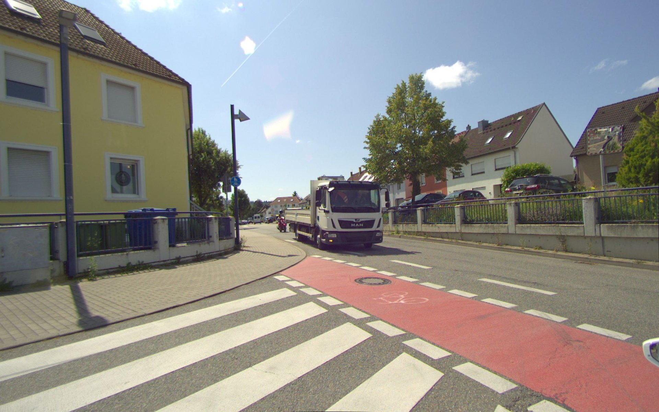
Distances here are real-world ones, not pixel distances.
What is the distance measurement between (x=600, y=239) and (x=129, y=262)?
13361 mm

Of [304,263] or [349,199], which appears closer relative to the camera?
[304,263]

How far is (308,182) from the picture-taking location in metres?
13.8

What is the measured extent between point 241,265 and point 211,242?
2929 mm

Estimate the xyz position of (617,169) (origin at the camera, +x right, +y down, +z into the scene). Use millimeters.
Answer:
(18924, -2495, 22385)

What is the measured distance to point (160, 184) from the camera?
1498 centimetres

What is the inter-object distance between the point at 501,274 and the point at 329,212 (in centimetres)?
623

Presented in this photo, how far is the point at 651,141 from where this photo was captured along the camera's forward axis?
68.3ft

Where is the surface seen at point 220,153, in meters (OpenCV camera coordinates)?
(-14.75, -6.90, 44.62)

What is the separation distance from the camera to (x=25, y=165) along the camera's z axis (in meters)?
11.4

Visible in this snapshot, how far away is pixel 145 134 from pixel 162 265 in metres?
8.04

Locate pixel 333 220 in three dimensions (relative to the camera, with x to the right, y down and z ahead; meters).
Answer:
(0.05, 0.43, 12.32)

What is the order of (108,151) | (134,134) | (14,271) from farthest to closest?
(134,134), (108,151), (14,271)

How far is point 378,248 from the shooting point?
1241 cm

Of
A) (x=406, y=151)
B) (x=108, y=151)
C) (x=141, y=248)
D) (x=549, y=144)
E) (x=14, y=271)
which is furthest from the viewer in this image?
(x=549, y=144)

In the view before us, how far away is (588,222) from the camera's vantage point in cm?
1047

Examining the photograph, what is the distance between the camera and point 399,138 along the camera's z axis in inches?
768

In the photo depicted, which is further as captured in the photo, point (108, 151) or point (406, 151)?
point (406, 151)

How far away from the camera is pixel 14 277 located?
21.3 feet

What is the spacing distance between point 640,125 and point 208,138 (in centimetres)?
4414

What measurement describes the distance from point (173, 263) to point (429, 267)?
6849mm

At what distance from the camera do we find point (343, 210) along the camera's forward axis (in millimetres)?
12424
